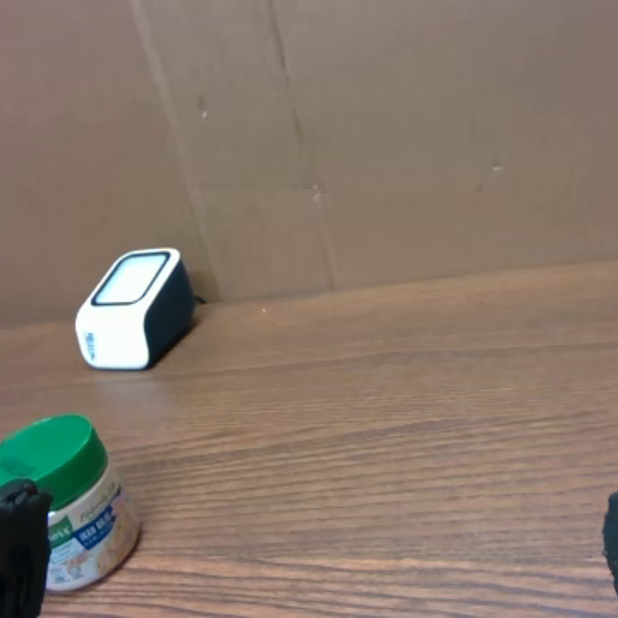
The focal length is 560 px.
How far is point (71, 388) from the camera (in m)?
0.57
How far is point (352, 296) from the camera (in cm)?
63.4
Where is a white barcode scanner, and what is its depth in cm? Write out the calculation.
Pixel: (133, 320)
Opposite edges: (79, 309), (193, 309)
Size in pixels = 193 - 79 = 114 px
Physical size ~ 11.6 cm
Depth = focal length * physical size / size in pixels = 560 * 11.6 / 114 = 57.0 cm
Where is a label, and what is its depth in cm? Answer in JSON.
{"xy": [91, 526], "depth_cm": 31.8}
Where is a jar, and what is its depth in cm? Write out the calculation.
Pixel: (54, 454)
Opposite edges: (18, 432), (111, 570)
Size in pixels = sqrt((111 - 18)**2 + (570 - 432)**2) = 166 px
Physical size ~ 10.0 cm
Depth = focal length * physical size / size in pixels = 560 * 10.0 / 166 = 33.7 cm
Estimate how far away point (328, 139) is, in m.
0.59
